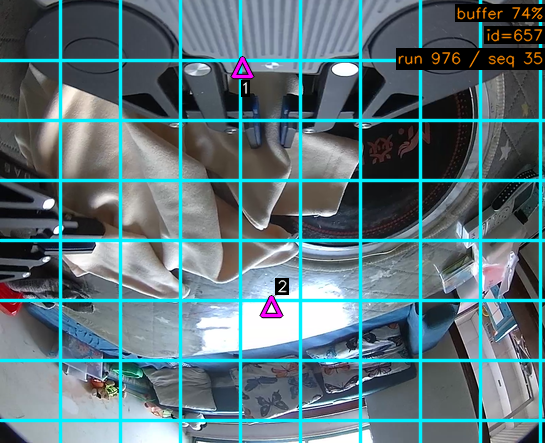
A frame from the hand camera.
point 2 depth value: 13 in
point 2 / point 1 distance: 13 in
